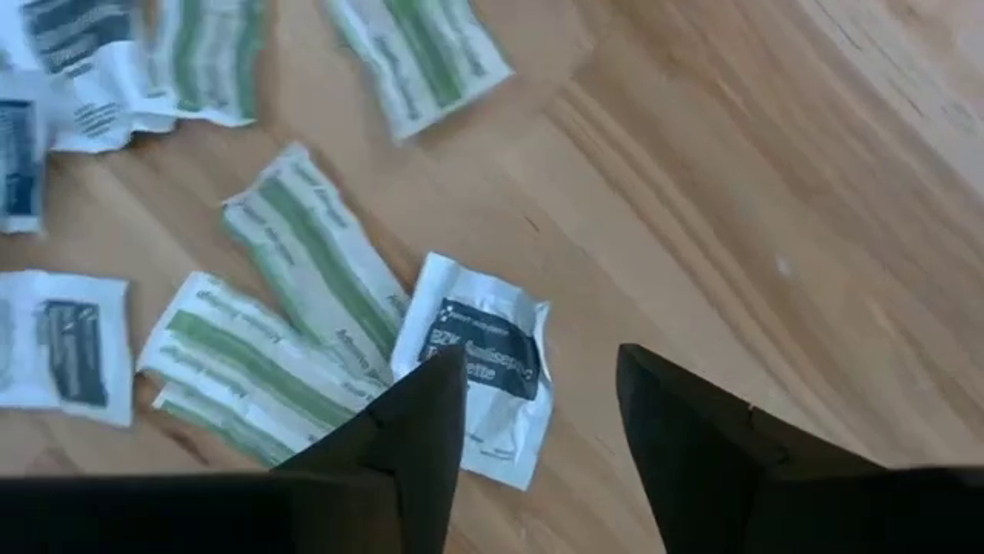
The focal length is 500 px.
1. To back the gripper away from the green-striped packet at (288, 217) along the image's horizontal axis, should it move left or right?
right
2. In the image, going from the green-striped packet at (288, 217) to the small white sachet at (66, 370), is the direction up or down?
down
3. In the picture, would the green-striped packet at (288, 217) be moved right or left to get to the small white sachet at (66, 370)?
left
